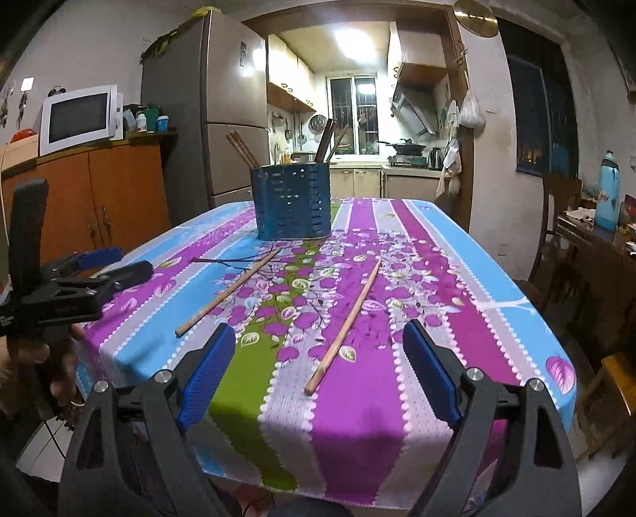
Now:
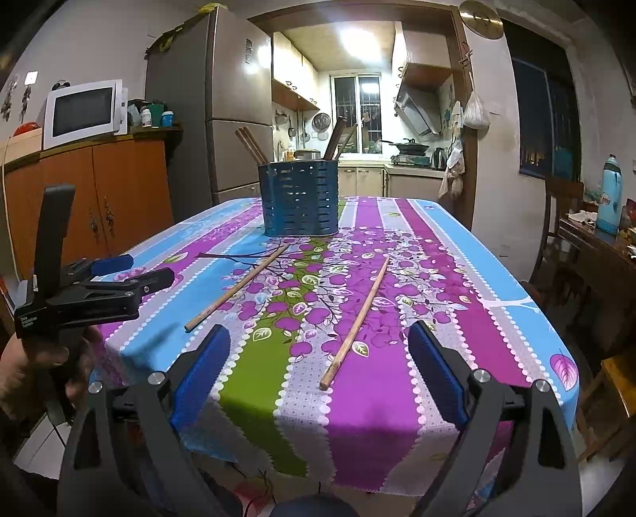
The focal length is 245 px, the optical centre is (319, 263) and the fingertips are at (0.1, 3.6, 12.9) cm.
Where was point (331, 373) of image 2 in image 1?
[316, 378]
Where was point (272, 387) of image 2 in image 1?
[258, 392]
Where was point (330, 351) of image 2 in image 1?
[317, 356]
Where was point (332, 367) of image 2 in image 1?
[318, 372]
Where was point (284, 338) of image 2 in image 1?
[271, 343]
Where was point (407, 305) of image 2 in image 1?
[397, 308]
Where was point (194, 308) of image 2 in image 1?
[186, 313]
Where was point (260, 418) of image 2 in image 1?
[246, 423]
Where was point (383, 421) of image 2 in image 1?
[370, 426]
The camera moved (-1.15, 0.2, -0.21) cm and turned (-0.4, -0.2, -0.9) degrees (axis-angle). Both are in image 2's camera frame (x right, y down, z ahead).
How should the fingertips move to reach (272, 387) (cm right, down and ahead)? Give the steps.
In image 1: (258, 392)
Lens distortion: too large to triangulate
Estimated depth ~ 16.0 cm
Right of the camera ~ -3.4 cm
Down from the camera ~ 9.1 cm
From the fingertips = (right, down, depth) - fingertips = (-3.4, 9.1, 16.0) - (0.1, 3.6, 12.9) = (-3.5, 5.5, 3.1) cm
Is that point where the fingertips would close? no
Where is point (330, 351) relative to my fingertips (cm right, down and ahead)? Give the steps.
In image 1: (317, 356)
Lens distortion: small
Corrected for the turn = (317, 356) rotated by (0.4, 0.2, 0.9) degrees = (316, 354)
Shift in x = 316 - 330 = -14 px
Pixels from centre = 316 - 319 = -3 px
Depth = (focal length * move right - pixels from centre * move ahead) / shift = (245 * (-1.15) - (-3) * (-0.21)) / (-14) = (-281.75 - 0.63) / (-14) = -282.38 / (-14) = 20.2 cm
Right of the camera ~ 1.0 cm
Down from the camera ~ 7.6 cm
From the fingertips = (right, down, depth) - fingertips = (1.0, 7.6, 20.2) - (0.1, 3.6, 12.9) = (0.9, 4.0, 7.3) cm
Is that point where the fingertips would close? no
